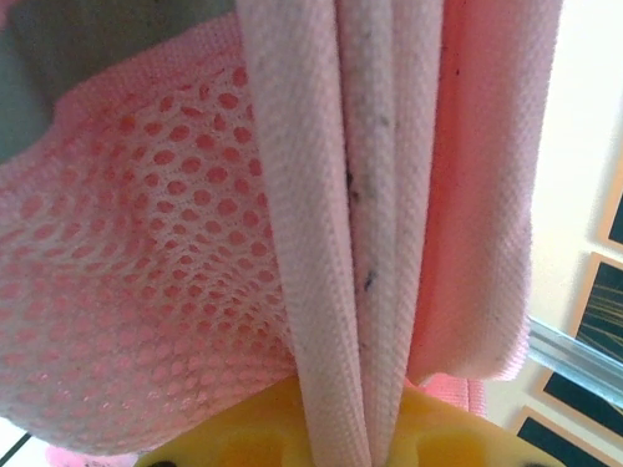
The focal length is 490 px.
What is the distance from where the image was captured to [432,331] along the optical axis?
0.089 meters

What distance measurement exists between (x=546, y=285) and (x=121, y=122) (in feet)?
2.098

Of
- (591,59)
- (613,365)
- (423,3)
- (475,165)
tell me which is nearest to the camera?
(423,3)

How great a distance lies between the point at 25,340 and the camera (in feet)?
0.267

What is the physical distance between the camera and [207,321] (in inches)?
3.81

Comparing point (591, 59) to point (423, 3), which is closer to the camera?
point (423, 3)

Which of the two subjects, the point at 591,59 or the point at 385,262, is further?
the point at 591,59

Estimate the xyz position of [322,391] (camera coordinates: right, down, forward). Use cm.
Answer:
(0.1, 2.0, 6.2)

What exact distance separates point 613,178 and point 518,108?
42.5 centimetres

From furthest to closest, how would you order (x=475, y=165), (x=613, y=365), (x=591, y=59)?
1. (x=613, y=365)
2. (x=591, y=59)
3. (x=475, y=165)

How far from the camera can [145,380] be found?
94 mm

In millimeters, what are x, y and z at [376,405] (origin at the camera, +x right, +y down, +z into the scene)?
(9, 23, 66)

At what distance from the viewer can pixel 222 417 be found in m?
0.077

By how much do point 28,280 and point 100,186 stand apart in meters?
0.019

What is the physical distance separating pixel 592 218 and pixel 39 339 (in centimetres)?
51.0

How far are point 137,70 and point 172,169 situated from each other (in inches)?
0.68

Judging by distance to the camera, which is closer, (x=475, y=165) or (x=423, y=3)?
(x=423, y=3)

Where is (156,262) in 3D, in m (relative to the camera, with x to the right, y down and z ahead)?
(-0.029, 0.005, 0.092)

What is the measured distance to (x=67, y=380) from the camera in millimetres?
87

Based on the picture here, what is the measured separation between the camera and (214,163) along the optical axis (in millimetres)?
85

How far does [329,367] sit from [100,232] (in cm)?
4.9

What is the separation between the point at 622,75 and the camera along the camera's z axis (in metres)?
0.344

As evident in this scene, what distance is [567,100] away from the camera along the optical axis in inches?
15.28
